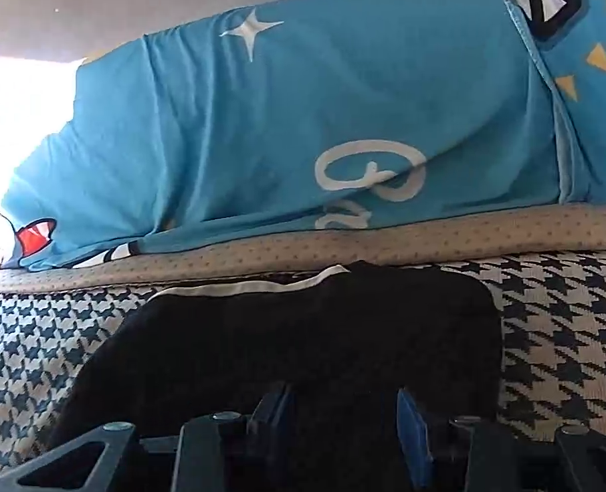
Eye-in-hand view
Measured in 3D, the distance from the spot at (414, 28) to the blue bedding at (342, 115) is 7.6 cm.
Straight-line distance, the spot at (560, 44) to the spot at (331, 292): 21.0 cm.
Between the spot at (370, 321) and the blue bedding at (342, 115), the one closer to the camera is the spot at (370, 321).
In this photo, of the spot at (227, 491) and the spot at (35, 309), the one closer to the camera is the spot at (227, 491).
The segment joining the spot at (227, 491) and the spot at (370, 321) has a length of 17.4 cm.
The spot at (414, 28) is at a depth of 29.6 cm.
